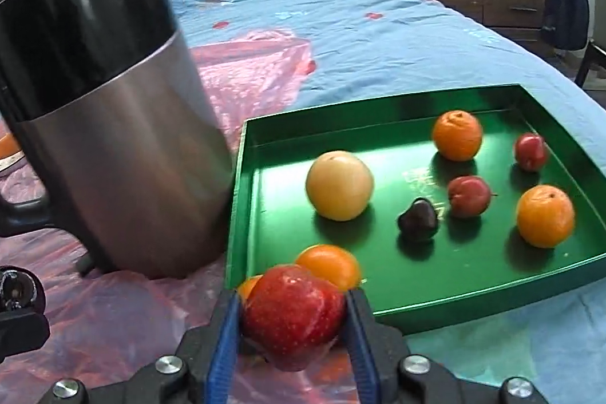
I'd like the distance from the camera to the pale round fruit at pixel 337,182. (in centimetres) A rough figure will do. The camera is 24 centimetres from the pale round fruit at pixel 337,182.
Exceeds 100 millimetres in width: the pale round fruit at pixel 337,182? Nope.
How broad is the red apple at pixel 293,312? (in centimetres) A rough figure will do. About 3 centimetres.
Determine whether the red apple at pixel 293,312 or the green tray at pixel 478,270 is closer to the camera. I'd say the red apple.
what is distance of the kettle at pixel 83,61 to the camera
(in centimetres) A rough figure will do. 15 centimetres, roughly.
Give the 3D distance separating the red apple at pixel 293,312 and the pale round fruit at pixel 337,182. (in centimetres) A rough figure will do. approx 15 centimetres
